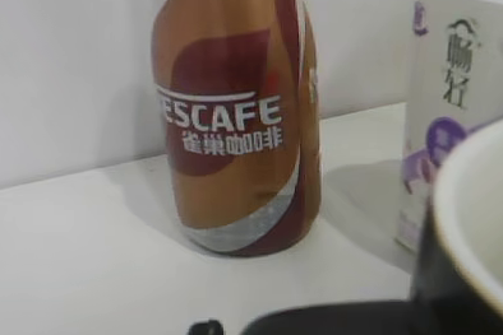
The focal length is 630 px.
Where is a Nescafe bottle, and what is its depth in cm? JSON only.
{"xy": [234, 98], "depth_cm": 19.6}
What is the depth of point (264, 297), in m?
0.21
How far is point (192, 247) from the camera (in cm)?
23.6
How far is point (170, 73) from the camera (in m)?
0.20
